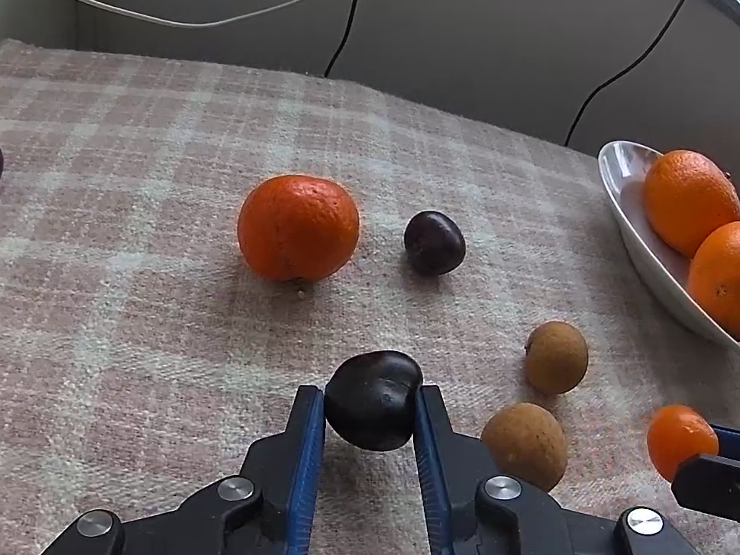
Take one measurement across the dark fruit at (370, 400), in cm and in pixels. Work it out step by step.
True size ≈ 2.6 cm
Edge pixels: (362, 449), (379, 351)
Size in the image = sqrt((379 - 362)^2 + (449 - 351)^2) = 99 px
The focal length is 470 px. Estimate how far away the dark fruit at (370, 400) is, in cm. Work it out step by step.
Depth = focal length * true size / size in the image = 470 * 2.6 / 99 = 12.3 cm
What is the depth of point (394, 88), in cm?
39.6
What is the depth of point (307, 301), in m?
0.162
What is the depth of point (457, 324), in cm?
17.4
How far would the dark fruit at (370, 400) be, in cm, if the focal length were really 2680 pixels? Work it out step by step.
Depth = focal length * true size / size in the image = 2680 * 2.6 / 99 = 70.4 cm
